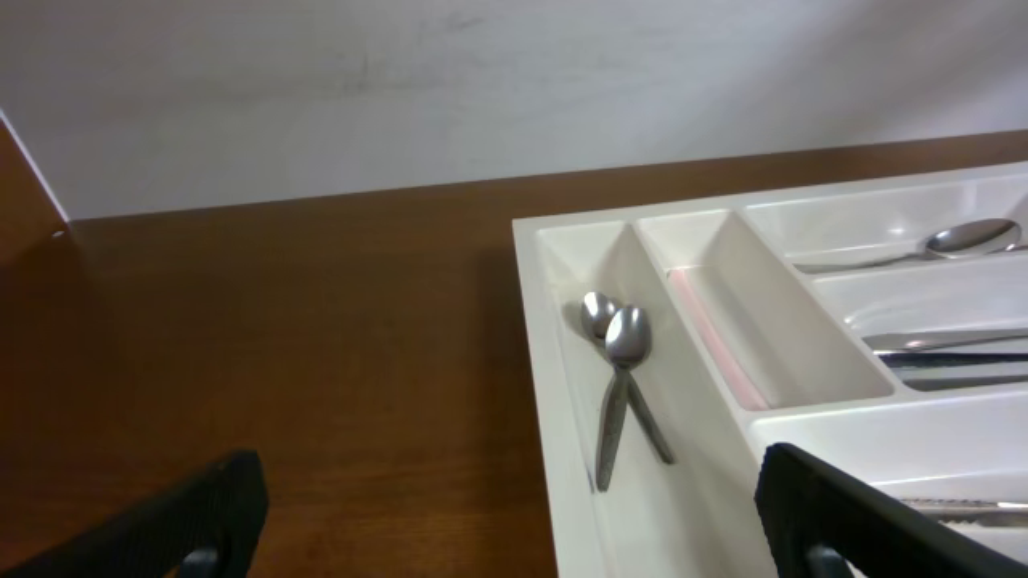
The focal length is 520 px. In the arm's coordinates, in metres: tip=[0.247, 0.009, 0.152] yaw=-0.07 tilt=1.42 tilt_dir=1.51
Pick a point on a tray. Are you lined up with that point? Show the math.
Tray: pixel (762, 326)
Going straight down, the gripper lands: below the image
Error right in the image ~ 0.157 m
Error up in the image ~ 0.220 m
Image right, in the arm's axes = (cos(yaw), sin(yaw)) = (cos(-0.07), sin(-0.07)) = (0.998, -0.070)
Image up, in the arm's axes = (-sin(yaw), cos(yaw)) = (0.070, 0.998)
Move = error right * image right + error up * image up = 0.157 * (0.998, -0.070) + 0.220 * (0.070, 0.998) = (0.172, 0.209) m
Target = tip + move = (0.247, 0.009) + (0.172, 0.209) = (0.419, 0.218) m
Distance to move = sqrt(0.172**2 + 0.209**2) = 0.271 m
Lined up (within 0.02 m)? 0.271 >= 0.02, so no
